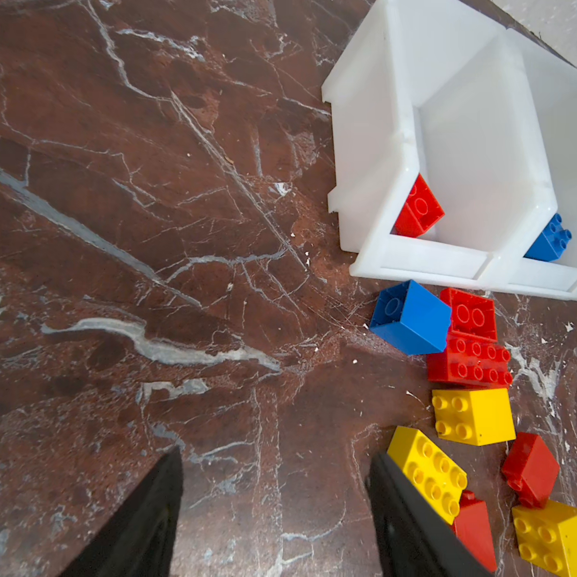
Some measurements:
(1) A curtain is lowered over the photo from its top edge. Which of the yellow brick at (x=435, y=475) or the blue lego at (x=551, y=243) gets covered first?
Solution: The blue lego.
(2) From the camera's viewpoint, would 'go right of the blue lego at (x=551, y=243)' be a good hint for finding the yellow brick at (x=435, y=475)?
Solution: No.
(3) If a detector's box for the yellow brick at (x=435, y=475) landed squarely on the blue lego at (x=551, y=243), is the box displaced to the left or right of where it belongs?
Solution: Right.
(4) Measuring distance in pixels from the image's bottom edge, which of the blue lego at (x=551, y=243) or the yellow brick at (x=435, y=475) is farther?
Solution: The blue lego.
